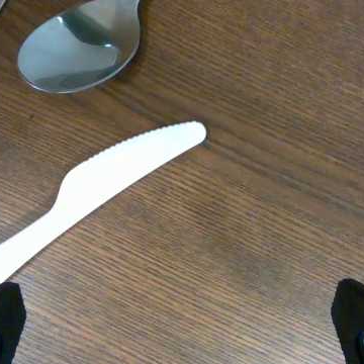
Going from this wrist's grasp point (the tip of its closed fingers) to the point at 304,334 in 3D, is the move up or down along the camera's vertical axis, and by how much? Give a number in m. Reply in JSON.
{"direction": "down", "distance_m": 0.039}

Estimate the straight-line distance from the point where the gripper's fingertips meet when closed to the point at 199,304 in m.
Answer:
0.069

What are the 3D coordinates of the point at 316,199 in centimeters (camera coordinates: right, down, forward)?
(6.6, 0.9, 16.1)

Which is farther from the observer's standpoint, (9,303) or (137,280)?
(137,280)

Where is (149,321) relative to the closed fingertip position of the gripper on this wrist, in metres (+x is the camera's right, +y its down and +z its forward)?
(-0.015, 0.034, 0.063)

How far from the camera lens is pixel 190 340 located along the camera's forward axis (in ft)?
0.517

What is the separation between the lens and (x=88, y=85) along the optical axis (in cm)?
14.7

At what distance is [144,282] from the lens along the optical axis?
0.159 meters

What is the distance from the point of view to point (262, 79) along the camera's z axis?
16.5 cm

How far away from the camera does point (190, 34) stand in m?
0.167

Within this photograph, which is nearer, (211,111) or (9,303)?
(9,303)

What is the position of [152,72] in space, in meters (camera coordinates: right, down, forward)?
(-0.015, -0.055, 0.166)

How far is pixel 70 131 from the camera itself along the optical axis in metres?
0.164

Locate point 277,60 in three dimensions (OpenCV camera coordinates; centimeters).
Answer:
(4.8, -6.1, 16.6)

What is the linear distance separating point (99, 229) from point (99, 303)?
35 millimetres

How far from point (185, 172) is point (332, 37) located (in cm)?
10.1

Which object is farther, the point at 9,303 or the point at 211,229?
the point at 211,229

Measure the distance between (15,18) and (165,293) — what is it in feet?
0.522

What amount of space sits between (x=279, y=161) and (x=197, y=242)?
57mm

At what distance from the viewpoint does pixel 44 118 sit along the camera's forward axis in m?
0.165

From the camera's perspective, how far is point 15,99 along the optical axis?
16.6 cm

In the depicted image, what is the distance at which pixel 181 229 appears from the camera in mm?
161

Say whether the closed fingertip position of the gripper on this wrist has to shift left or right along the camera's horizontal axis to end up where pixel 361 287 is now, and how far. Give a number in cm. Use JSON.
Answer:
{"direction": "right", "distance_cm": 4.7}

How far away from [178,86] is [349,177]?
0.096m

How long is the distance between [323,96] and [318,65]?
1.6 centimetres
